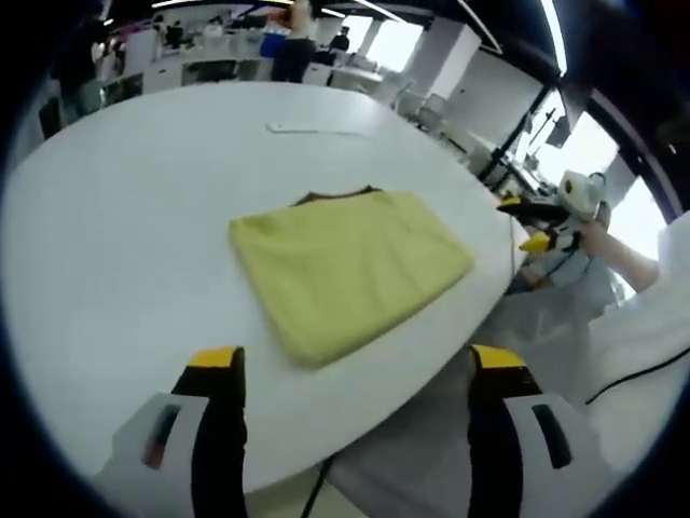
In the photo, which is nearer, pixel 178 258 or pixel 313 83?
pixel 178 258

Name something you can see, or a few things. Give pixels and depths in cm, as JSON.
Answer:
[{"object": "thin pale strip", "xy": [325, 131], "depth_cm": 55.1}, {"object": "thin dark brown strip", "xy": [336, 195], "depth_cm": 37.5}]

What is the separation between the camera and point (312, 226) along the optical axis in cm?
31.0

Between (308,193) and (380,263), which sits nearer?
(380,263)

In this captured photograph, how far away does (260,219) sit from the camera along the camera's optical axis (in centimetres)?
28.0

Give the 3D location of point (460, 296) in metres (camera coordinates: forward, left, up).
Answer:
(0.341, -0.174, -0.069)

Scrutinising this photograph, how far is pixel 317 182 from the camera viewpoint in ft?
1.279

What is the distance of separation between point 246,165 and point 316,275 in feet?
0.841

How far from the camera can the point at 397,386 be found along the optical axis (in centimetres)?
21.8

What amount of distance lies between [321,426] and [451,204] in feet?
1.780

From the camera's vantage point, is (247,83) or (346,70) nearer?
(247,83)

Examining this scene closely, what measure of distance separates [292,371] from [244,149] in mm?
409

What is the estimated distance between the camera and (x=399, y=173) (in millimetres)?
534

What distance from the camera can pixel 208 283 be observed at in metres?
0.214

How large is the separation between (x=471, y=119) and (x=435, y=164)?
4481 millimetres

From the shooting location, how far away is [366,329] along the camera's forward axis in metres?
0.237

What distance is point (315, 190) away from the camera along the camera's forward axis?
1.229ft

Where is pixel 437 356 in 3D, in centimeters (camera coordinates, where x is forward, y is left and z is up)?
(25.8, -10.6, -13.1)
